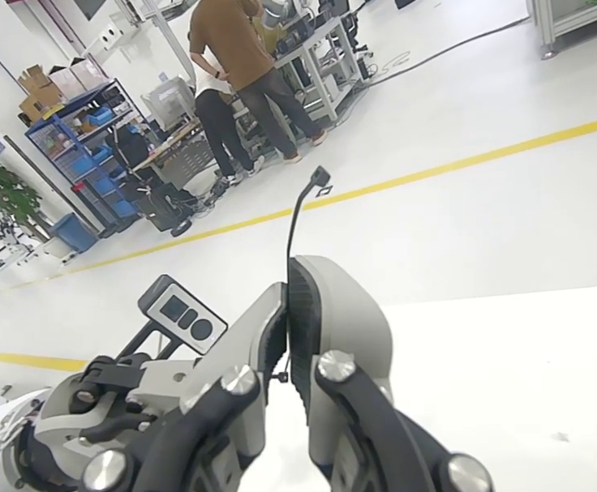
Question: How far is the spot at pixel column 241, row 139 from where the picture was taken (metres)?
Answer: Approx. 4.242 m

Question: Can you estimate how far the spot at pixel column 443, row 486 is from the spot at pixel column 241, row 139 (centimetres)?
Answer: Approx. 440.9 cm

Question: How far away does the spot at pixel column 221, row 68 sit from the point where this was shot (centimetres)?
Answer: Approx. 322.4 cm

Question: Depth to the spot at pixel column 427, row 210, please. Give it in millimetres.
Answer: Approx. 1898 mm

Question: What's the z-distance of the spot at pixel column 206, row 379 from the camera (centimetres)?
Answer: Approx. 8.8 cm

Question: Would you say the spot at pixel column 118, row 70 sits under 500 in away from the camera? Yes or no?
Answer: Yes

